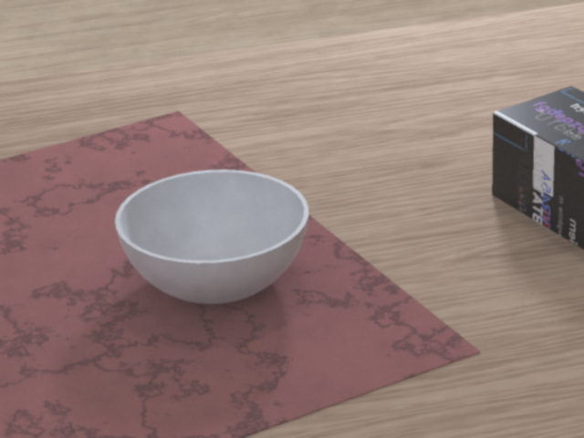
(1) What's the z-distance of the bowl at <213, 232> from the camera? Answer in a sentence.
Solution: The bowl at <213, 232> has a depth from the camera of 137 centimetres.
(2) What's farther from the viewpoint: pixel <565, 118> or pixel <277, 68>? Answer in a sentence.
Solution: Comparing how far pixel <565, 118> and pixel <277, 68> are from the camera, the farther is pixel <277, 68>.
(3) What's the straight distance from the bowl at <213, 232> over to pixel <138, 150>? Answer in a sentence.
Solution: The bowl at <213, 232> and pixel <138, 150> are 17 centimetres apart.
